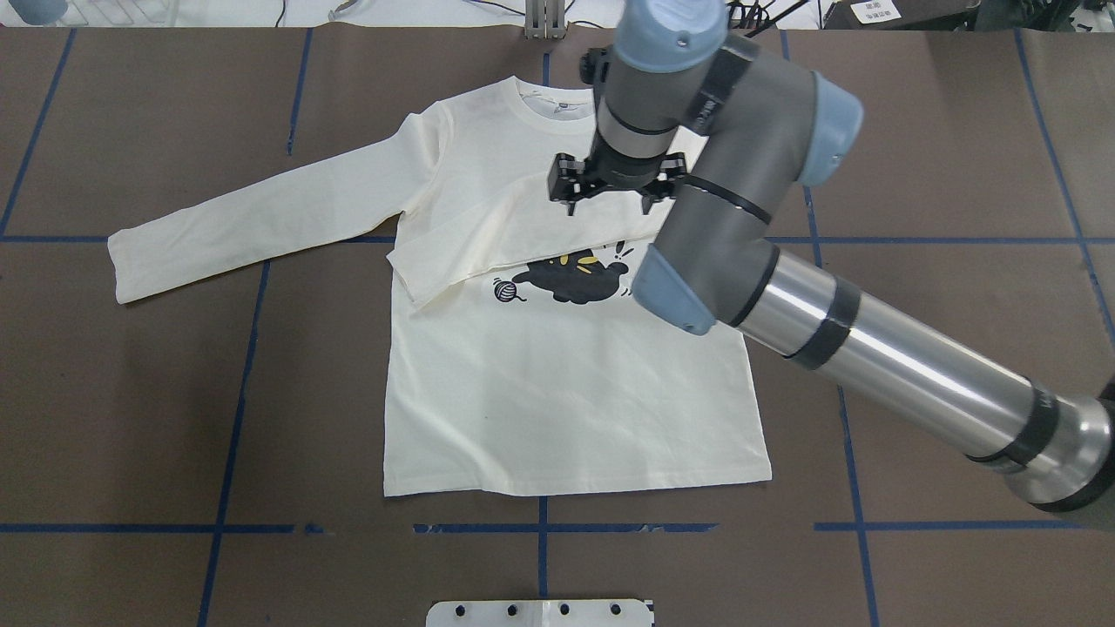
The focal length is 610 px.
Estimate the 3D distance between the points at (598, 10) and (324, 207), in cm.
67.6
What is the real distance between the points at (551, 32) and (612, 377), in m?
0.594
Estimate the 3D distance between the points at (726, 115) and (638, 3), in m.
0.104
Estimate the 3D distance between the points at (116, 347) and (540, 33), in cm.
78.9
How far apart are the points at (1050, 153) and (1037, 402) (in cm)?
73.5
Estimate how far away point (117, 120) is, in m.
0.972
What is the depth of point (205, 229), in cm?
89.5
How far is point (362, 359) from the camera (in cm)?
83.0
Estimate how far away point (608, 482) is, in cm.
77.0
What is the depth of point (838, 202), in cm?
93.0
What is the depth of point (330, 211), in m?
0.905
